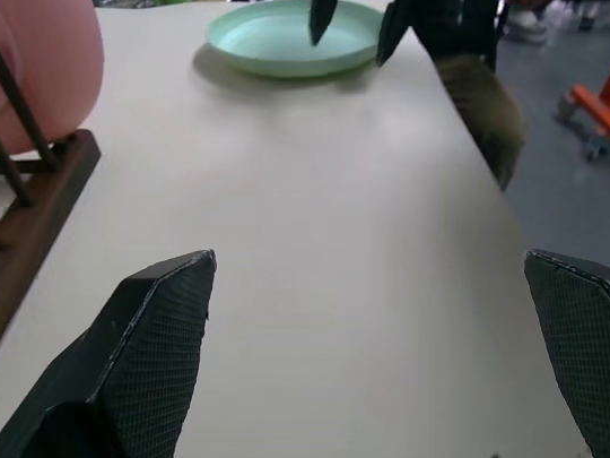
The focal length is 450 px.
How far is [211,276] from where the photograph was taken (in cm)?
9.9

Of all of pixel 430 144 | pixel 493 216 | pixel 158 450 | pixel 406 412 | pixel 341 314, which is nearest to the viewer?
pixel 158 450

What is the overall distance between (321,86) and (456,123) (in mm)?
132

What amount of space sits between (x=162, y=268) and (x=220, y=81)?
1.255 feet

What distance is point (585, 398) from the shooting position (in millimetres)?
75

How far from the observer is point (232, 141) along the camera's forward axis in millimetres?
349

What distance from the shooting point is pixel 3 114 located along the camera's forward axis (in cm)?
27.4

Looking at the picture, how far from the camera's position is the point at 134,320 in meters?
0.069

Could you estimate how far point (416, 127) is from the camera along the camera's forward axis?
35.2cm

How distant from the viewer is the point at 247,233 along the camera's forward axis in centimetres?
26.8

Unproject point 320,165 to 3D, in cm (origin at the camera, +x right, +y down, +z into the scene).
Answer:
(1.1, -4.5, 31.7)

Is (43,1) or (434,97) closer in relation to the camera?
(43,1)

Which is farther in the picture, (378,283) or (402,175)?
(402,175)

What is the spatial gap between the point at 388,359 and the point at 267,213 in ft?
0.403

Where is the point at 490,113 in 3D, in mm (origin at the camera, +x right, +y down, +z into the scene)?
(369, -229, 864)

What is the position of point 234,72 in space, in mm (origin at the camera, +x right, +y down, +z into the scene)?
(-70, -156, 448)

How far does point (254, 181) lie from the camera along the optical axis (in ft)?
1.007

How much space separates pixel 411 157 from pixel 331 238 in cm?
10.3

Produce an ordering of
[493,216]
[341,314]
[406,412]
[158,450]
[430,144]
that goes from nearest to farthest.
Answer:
1. [158,450]
2. [406,412]
3. [341,314]
4. [493,216]
5. [430,144]

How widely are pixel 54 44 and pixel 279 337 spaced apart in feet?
0.670

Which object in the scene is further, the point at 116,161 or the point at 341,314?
the point at 116,161

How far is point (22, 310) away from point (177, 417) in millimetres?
199

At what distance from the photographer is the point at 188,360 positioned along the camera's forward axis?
0.084 metres
